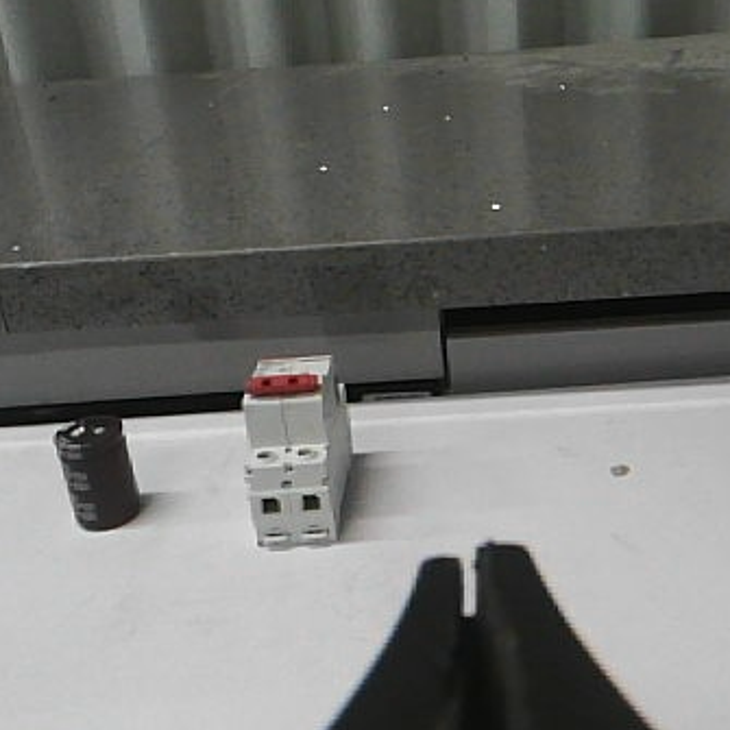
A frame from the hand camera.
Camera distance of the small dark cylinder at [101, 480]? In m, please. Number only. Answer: 0.489
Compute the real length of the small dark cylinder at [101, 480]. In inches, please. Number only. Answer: 2.1
